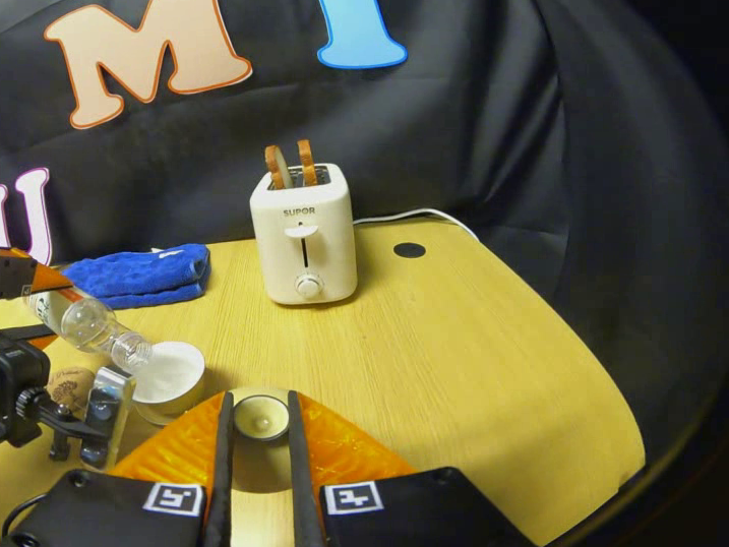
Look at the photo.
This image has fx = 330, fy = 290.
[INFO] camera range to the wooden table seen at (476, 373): 0.310m
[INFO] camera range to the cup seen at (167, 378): 0.240m
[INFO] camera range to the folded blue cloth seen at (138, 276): 0.458m
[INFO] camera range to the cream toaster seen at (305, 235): 0.351m
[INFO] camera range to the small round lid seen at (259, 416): 0.127m
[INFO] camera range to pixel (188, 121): 0.485m
